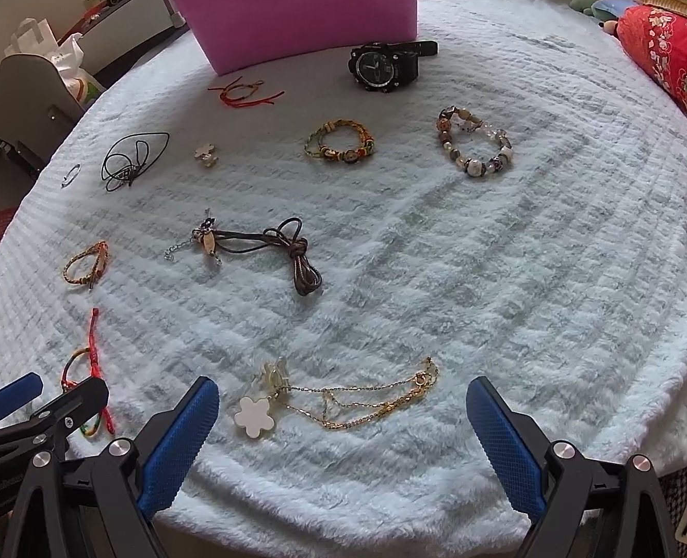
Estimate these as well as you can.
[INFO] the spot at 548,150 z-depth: 19.6 cm
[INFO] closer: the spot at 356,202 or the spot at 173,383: The spot at 173,383
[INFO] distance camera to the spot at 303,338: 15.2 cm
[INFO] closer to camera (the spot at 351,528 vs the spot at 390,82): The spot at 351,528
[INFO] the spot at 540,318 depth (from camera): 13.6 cm
